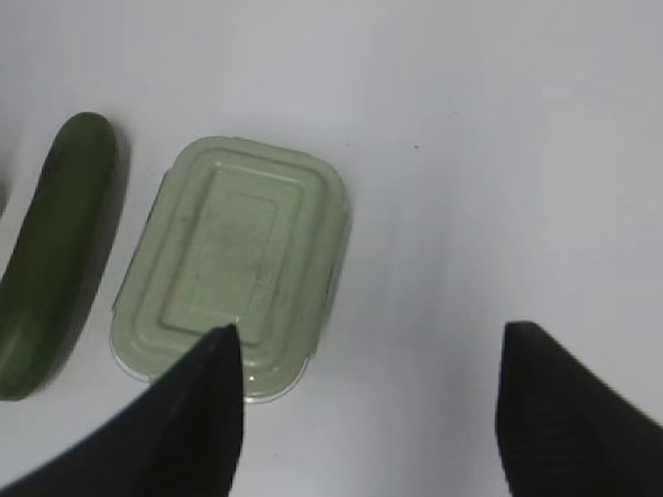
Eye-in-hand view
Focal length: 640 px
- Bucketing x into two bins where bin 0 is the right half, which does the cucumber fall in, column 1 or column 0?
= column 1
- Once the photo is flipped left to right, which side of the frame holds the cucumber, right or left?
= right
